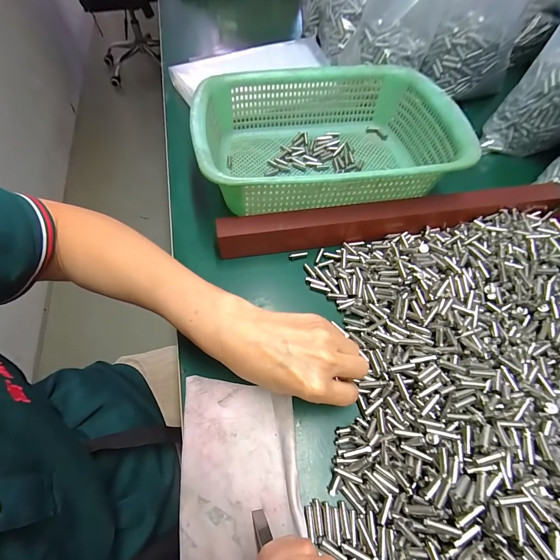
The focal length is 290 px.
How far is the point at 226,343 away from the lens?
0.691 feet

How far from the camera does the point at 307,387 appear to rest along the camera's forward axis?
0.627 feet

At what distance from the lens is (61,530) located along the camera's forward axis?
17.1 cm

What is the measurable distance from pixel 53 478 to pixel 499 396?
0.332 m

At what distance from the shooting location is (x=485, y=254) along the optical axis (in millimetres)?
307

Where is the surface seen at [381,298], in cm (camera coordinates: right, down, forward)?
(9.8, 2.1, 29.4)

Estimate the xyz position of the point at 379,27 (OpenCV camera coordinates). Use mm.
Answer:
(147, -378, 486)

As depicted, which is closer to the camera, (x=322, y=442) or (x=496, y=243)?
(x=322, y=442)

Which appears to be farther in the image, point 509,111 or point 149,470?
point 509,111

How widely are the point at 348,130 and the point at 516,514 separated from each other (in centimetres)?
46.5

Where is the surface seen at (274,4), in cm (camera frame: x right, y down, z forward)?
(-2.0, -75.9, 87.7)

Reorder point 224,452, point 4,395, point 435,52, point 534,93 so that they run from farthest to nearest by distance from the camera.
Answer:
point 435,52
point 534,93
point 224,452
point 4,395

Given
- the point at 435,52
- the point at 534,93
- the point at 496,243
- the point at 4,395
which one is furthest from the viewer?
the point at 435,52

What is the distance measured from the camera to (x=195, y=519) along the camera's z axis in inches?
7.55

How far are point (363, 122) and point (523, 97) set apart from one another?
0.656 feet

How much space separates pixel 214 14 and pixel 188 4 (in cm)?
7.1

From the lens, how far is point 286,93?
425 millimetres

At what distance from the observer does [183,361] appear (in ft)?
0.831

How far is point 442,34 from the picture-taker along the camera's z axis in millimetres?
481

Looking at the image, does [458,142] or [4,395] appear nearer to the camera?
[4,395]

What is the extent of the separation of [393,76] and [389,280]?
29.5cm

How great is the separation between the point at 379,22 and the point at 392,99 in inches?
5.66

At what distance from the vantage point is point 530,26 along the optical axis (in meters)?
0.575
